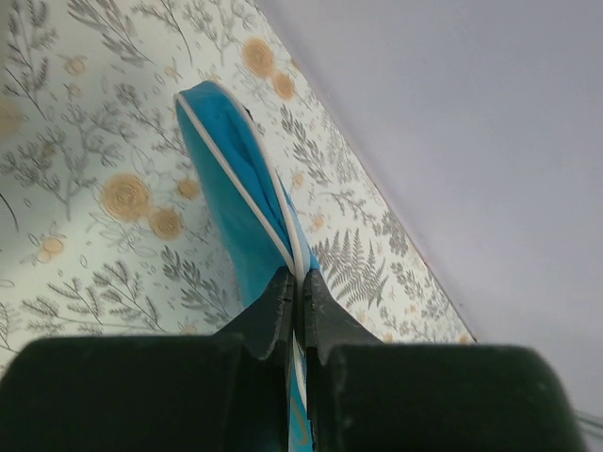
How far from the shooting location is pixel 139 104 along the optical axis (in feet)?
1.034

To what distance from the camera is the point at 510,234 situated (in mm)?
462

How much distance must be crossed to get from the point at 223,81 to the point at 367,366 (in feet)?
1.244

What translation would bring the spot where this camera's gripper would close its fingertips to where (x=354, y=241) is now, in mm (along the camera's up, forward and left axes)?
(3, 343, -71)

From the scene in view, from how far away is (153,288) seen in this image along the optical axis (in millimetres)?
326

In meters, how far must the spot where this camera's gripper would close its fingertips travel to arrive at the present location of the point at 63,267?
0.227

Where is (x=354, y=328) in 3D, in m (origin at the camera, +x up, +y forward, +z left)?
(-0.023, 0.086, -0.012)

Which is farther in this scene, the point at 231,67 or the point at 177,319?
the point at 231,67

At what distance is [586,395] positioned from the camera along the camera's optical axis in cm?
68.1

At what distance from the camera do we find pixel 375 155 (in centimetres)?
48.6

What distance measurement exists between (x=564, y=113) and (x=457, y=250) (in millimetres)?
272

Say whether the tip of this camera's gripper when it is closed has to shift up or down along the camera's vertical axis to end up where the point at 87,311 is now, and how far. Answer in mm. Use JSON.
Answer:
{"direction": "down", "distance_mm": 46}

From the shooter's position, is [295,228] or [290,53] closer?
[295,228]

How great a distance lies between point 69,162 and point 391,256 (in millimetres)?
418

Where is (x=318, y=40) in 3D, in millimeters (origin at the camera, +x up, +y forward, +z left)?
(205, 394, -17)

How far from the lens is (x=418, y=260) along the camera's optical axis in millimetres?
590

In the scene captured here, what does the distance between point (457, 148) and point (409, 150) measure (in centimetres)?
5.9

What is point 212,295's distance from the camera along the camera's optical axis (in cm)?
36.3

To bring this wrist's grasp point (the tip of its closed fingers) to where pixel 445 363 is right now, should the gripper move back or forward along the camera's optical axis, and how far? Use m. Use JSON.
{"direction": "back", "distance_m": 0.116}

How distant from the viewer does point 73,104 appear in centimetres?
28.4

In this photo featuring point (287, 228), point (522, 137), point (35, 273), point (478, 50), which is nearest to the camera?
point (287, 228)

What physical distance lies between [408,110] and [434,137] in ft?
0.138

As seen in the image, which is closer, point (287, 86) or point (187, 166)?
point (187, 166)

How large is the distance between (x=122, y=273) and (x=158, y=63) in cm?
18.8

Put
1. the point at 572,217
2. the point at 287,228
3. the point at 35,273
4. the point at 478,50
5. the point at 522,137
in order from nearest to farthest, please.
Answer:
the point at 287,228 → the point at 35,273 → the point at 478,50 → the point at 522,137 → the point at 572,217

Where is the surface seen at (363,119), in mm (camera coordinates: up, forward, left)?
(134, 446, -73)

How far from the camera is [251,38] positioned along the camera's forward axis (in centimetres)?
38.4
